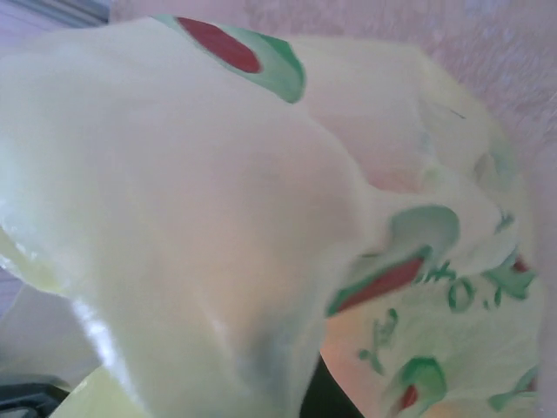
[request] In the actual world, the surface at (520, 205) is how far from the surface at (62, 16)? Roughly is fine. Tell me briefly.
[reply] 0.86 m
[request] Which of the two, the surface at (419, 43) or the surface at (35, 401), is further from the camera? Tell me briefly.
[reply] The surface at (419, 43) sits farther back.
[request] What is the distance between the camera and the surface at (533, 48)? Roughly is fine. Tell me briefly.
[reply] That's 0.24 m.
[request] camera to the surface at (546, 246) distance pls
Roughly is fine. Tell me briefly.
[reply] I'd estimate 0.23 m.
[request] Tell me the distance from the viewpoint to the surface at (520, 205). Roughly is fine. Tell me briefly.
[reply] Looks like 0.23 m.
